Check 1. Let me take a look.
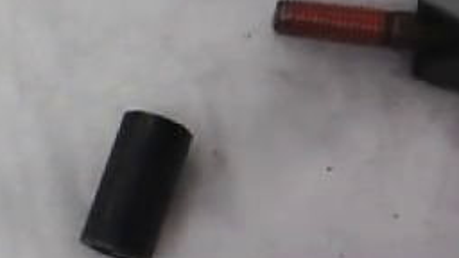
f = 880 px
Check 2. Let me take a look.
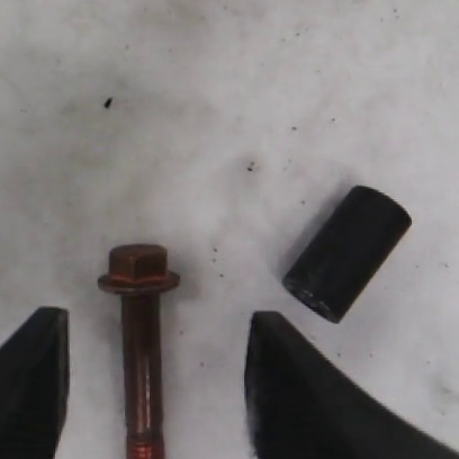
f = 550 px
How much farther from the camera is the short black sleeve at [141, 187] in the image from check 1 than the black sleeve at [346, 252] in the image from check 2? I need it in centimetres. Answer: 6.0 cm.
